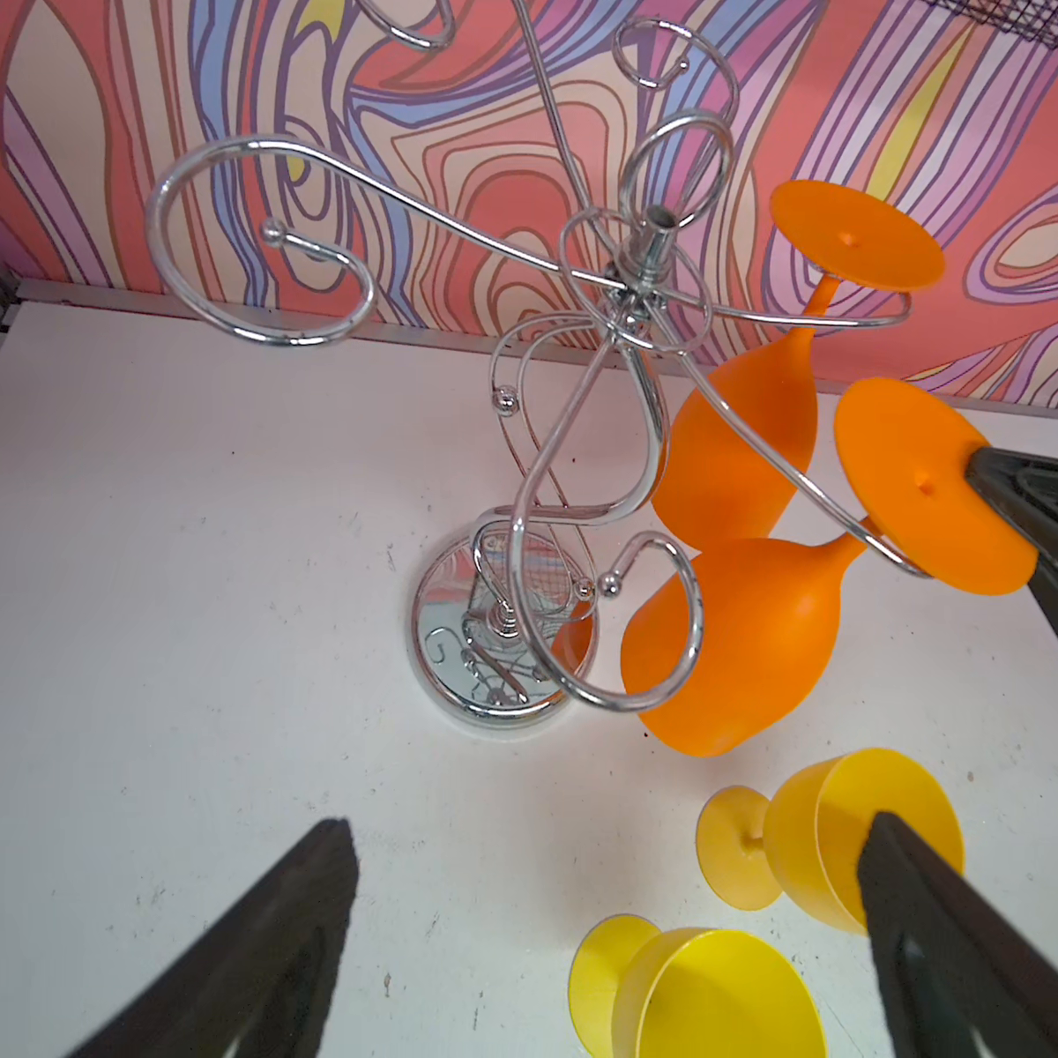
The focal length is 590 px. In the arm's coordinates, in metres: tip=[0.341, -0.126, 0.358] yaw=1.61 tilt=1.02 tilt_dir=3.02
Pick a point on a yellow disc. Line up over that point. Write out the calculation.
Yellow disc: pixel (730, 821)
Going straight down, the gripper lands at: (457, 890)
Offset right in the image ≈ 0.194 m
Offset up in the image ≈ 0.040 m
Image right, in the arm's axes = (cos(yaw), sin(yaw)) = (cos(1.61), sin(1.61)) = (-0.039, 0.999)
Image up, in the arm's axes = (-sin(yaw), cos(yaw)) = (-0.999, -0.039)
Move = offset right · image right + offset up · image up = 0.194 · (-0.039, 0.999) + 0.040 · (-0.999, -0.039) = (-0.048, 0.192) m
New position = tip + move = (0.341, -0.126) + (-0.048, 0.192) = (0.293, 0.066) m
Distance to move = √((-0.048)² + 0.192²) = 0.198 m
Already lined up (within 0.02 m)? 0.198 ≥ 0.02, so no
